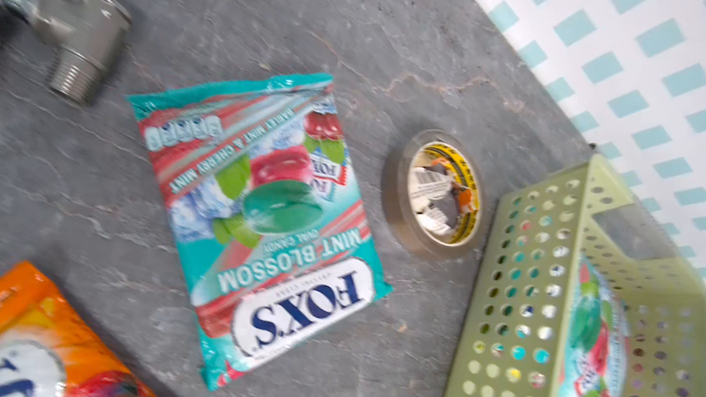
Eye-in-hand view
What's the distance to the teal candy bag near <249, 156> from the camera position? A rough figure will do.
Answer: 20 centimeters
Judging by the image, how wide do you think the teal candy bag near <249, 156> is? A rough figure will do.
Answer: 12 centimeters
